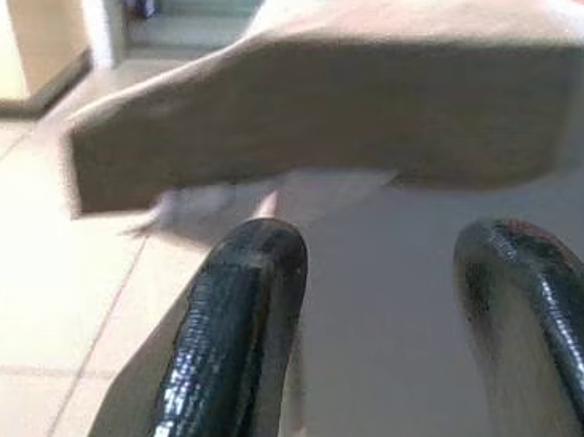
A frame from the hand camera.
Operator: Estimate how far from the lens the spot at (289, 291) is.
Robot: 0.087m
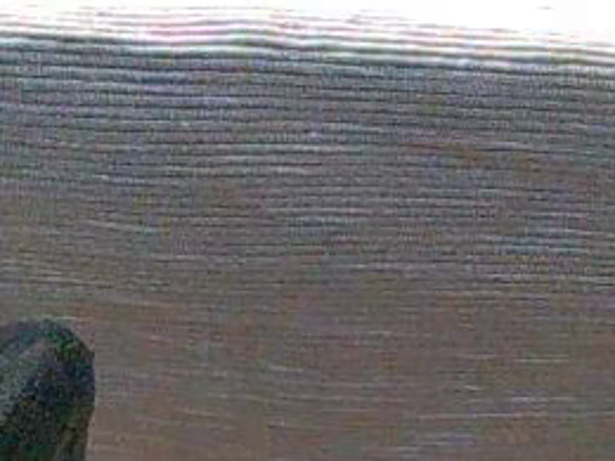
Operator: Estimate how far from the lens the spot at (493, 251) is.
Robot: 0.142m
